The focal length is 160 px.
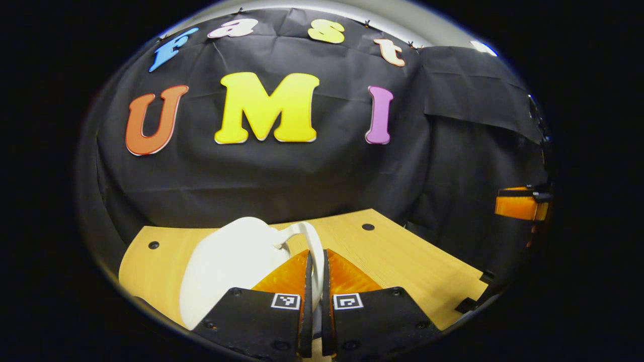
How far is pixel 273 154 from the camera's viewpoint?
49.2 cm

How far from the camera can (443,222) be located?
737 mm

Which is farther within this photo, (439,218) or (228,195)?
(439,218)

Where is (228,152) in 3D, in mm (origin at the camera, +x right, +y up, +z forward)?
(-288, 111, 435)

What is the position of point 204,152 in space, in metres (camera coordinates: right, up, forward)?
(-0.368, 0.114, 0.402)

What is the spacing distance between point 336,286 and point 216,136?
523 millimetres

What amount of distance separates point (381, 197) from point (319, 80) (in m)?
0.66

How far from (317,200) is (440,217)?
76.2cm

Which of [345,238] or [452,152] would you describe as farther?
[452,152]

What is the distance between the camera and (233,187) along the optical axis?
46.9cm

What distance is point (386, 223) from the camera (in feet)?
2.01

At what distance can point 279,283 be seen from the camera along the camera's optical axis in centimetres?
7.8

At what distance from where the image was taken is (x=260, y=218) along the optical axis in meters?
0.55

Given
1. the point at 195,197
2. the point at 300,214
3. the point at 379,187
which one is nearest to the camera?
the point at 195,197

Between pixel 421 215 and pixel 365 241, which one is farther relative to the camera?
pixel 421 215

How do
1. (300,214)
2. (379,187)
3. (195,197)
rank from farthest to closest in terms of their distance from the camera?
(379,187) > (300,214) > (195,197)

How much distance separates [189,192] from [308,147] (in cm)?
45.3

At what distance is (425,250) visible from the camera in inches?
16.68

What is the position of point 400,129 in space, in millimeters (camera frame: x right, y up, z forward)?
(394, 302, 683)

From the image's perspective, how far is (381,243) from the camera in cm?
48.3

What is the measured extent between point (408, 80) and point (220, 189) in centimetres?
109.3

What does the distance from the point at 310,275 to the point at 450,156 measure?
3.169 feet

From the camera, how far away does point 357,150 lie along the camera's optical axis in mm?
614
